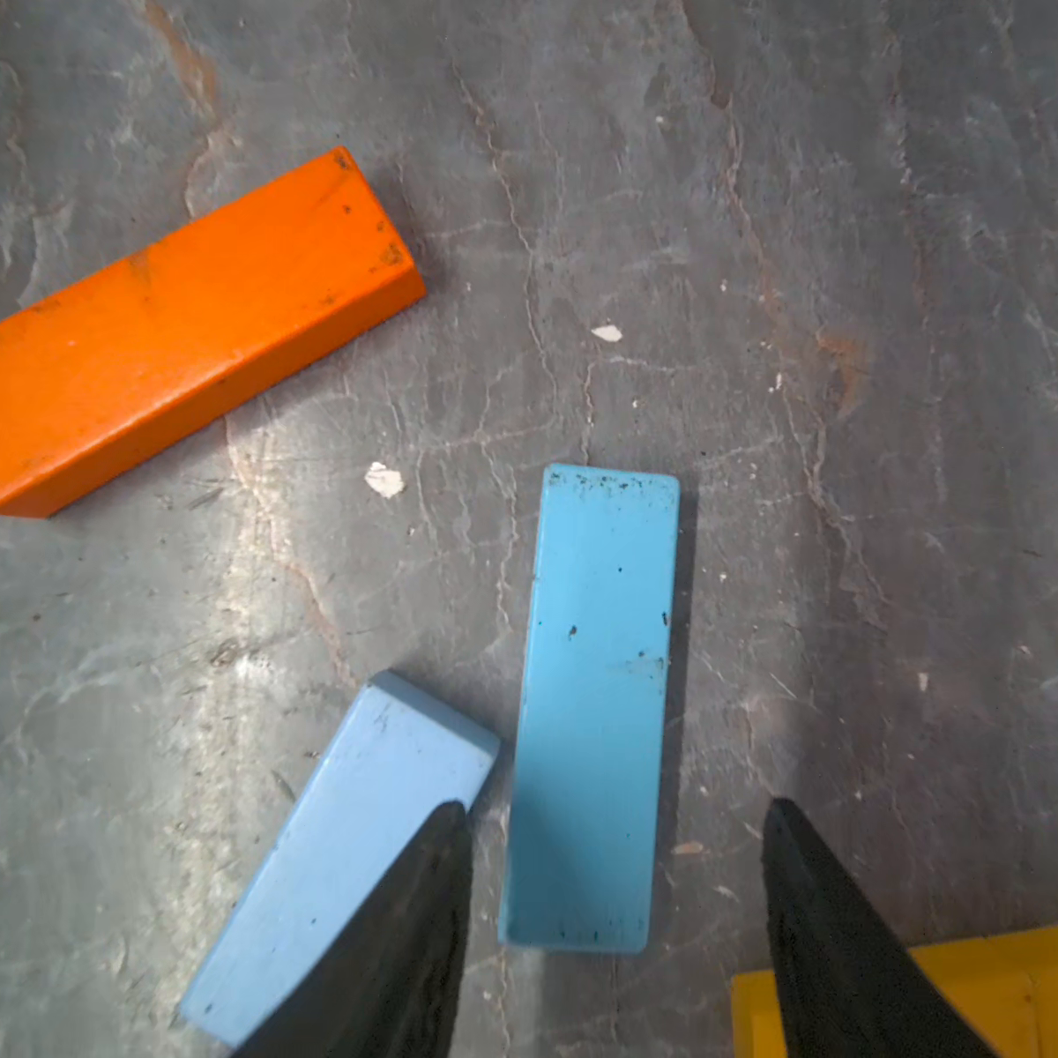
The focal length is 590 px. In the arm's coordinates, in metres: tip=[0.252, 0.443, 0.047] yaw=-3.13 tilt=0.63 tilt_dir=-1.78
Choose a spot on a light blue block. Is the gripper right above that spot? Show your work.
Light blue block: pixel (345, 852)
Where the gripper would land: (604, 805)
Gap right in the image: about -0.049 m
Gap up in the image: about -0.005 m
Image right, in the arm's axes = (cos(yaw), sin(yaw)) = (cos(-3.13), sin(-3.13)) = (-1.000, -0.012)
Image up, in the arm's axes = (-sin(yaw), cos(yaw)) = (0.012, -1.000)
Move = gap right * image right + gap up * image up = -0.049 * (-1.000, -0.012) + (-0.005) * (0.012, -1.000) = (0.049, 0.006) m
Goal = tip + move = (0.252, 0.443) + (0.049, 0.006) = (0.301, 0.449) m
Length of the move = sqrt(0.049^2 + 0.006^2) = 0.049 m
Lined up (within 0.02 m)? 0.049 >= 0.02, so no
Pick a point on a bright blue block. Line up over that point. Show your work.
Bright blue block: pixel (597, 697)
Where the gripper would land: (604, 805)
Gap right in the image: about -0.003 m
Gap up in the image: about 0.020 m
Image right, in the arm's axes = (cos(yaw), sin(yaw)) = (cos(-3.13), sin(-3.13)) = (-1.000, -0.012)
Image up, in the arm's axes = (-sin(yaw), cos(yaw)) = (0.012, -1.000)
Move = gap right * image right + gap up * image up = -0.003 * (-1.000, -0.012) + 0.020 * (0.012, -1.000) = (0.003, -0.020) m
Goal = tip + move = (0.252, 0.443) + (0.003, -0.020) = (0.255, 0.423) m
Length of the move = sqrt(0.003^2 + (-0.020)^2) = 0.02022 m
Lined up before moving (within 0.02 m)? 0.02022 >= 0.02, so no
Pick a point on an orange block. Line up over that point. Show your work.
Orange block: pixel (161, 331)
Where the gripper would land: (604, 805)
Gap right in the image: about -0.087 m
Gap up in the image: about 0.085 m
Image right, in the arm's axes = (cos(yaw), sin(yaw)) = (cos(-3.13), sin(-3.13)) = (-1.000, -0.012)
Image up, in the arm's axes = (-sin(yaw), cos(yaw)) = (0.012, -1.000)
Move = gap right * image right + gap up * image up = -0.087 * (-1.000, -0.012) + 0.085 * (0.012, -1.000) = (0.088, -0.084) m
Goal = tip + move = (0.252, 0.443) + (0.088, -0.084) = (0.340, 0.359) m
Length of the move = sqrt(0.088^2 + (-0.084)^2) = 0.122 m
Lined up before moving (within 0.02 m)? 0.122 >= 0.02, so no
